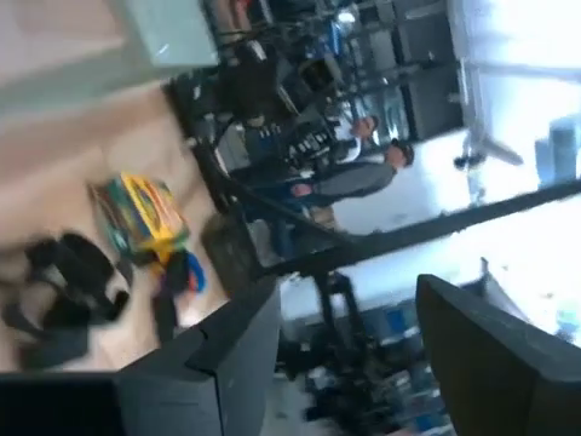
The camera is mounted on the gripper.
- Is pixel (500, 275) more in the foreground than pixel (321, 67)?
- no
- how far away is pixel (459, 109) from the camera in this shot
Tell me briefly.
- Relative to the camera, pixel (459, 109) sits at a depth of 3.56 metres.
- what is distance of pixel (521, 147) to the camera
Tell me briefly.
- Pixel (521, 147) appears at a camera distance of 3.20 metres.
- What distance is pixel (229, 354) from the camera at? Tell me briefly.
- Pixel (229, 354) is at a depth of 0.06 metres.
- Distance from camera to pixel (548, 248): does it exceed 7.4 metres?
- no
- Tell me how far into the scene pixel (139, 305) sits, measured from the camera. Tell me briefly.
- Pixel (139, 305) sits 0.40 metres from the camera.
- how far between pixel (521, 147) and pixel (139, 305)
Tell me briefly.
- The 3D distance between pixel (521, 147) and pixel (139, 305) comes to 3.58 metres.
